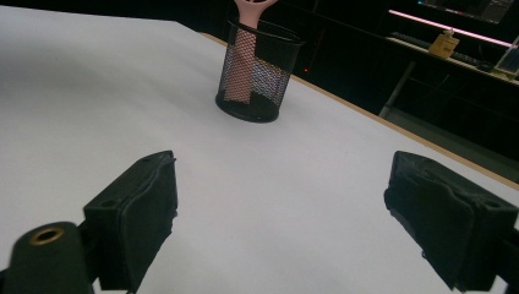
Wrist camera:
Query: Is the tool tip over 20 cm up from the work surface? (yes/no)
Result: no
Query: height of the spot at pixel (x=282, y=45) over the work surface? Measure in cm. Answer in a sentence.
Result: The spot at pixel (x=282, y=45) is 9.2 cm above the work surface.
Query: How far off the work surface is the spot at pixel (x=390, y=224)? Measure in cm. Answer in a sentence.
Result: Relative to the work surface, the height of the spot at pixel (x=390, y=224) is 0.0 cm.
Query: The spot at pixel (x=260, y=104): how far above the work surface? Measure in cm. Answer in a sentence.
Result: The spot at pixel (x=260, y=104) is 2.4 cm above the work surface.
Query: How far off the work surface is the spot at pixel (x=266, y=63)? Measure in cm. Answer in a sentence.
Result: The spot at pixel (x=266, y=63) is 7.0 cm above the work surface.
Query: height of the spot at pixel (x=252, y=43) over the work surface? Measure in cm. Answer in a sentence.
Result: Measured up from the work surface, the spot at pixel (x=252, y=43) is at 8.6 cm.
